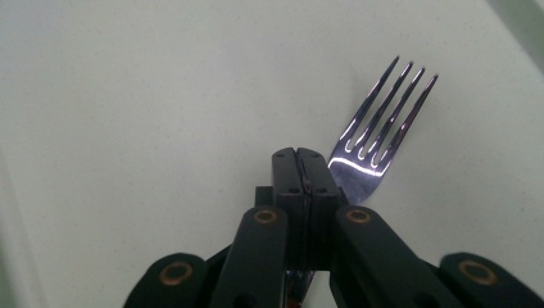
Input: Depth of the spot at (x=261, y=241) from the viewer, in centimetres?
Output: 6.0
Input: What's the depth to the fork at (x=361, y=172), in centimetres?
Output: 12.1
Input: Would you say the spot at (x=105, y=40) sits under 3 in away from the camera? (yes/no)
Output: No
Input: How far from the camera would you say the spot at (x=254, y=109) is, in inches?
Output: 5.2
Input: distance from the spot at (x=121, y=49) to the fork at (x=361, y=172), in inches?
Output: 5.3
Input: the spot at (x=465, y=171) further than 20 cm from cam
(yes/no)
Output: No
